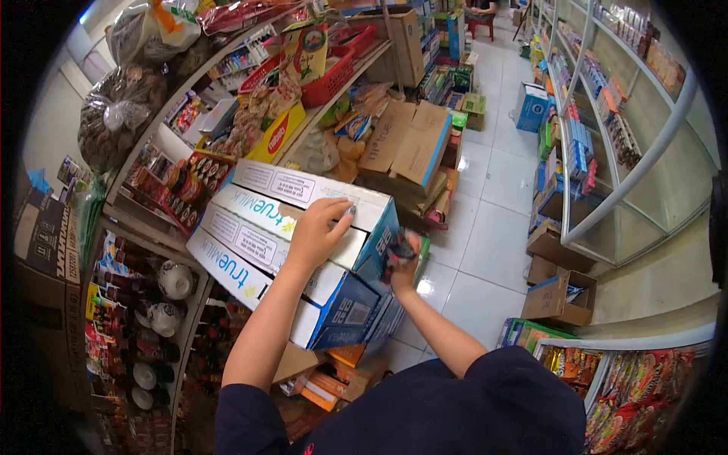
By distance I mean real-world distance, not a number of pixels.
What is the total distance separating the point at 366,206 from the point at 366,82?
3.675 ft

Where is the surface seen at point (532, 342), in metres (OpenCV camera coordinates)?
(0.625, 0.438, 0.664)

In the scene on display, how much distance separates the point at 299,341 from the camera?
0.289 m

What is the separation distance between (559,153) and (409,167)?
3.130 feet

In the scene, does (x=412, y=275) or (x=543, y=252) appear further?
(x=543, y=252)

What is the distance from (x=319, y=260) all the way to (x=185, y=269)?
1.445 feet

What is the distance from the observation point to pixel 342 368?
767 millimetres

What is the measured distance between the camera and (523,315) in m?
1.012

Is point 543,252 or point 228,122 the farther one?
point 543,252

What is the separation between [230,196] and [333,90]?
0.493m

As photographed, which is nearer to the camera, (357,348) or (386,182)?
(357,348)

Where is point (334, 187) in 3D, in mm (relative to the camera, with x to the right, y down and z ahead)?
(-62, -71, 388)

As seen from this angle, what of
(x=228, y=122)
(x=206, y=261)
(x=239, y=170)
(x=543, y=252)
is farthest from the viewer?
(x=543, y=252)

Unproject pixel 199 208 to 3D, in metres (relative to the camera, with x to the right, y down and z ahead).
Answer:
(-0.487, -0.061, 0.530)

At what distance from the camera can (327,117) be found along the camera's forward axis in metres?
0.996

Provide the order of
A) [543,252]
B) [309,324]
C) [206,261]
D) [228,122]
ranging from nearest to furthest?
[309,324]
[206,261]
[228,122]
[543,252]

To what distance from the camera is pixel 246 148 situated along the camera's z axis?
1.741 ft

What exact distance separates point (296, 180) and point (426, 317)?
1.160 ft

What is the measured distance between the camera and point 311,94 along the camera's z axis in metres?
0.649

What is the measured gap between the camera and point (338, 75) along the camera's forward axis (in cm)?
65.3

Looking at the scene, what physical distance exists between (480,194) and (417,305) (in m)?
1.197

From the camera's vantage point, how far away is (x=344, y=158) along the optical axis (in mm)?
991

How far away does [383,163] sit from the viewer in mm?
950
